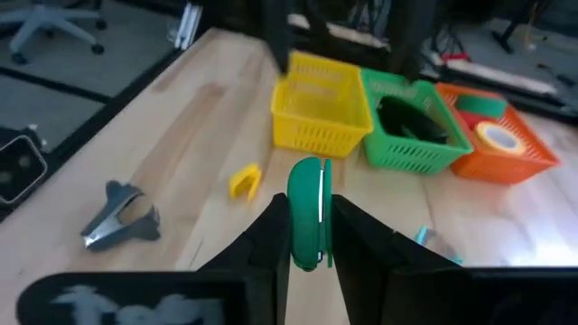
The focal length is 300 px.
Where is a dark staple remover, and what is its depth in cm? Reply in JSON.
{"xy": [105, 233], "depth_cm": 22.0}
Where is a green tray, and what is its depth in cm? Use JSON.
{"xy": [396, 153], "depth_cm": 33.1}
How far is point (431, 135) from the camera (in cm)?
34.6
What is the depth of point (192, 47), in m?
0.478
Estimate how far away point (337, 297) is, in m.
0.236
